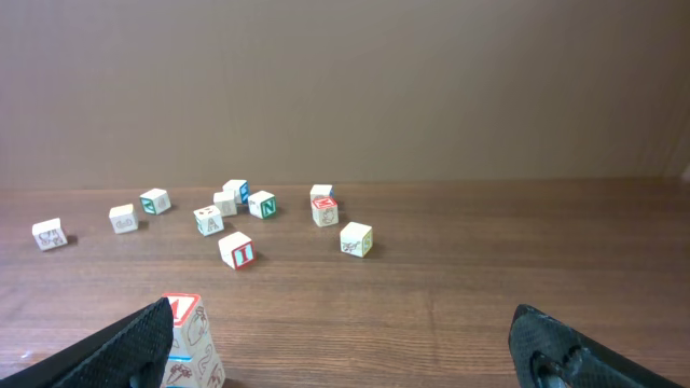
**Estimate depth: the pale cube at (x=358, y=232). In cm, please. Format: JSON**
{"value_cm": 43.1}

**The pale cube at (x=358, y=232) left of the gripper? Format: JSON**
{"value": false}

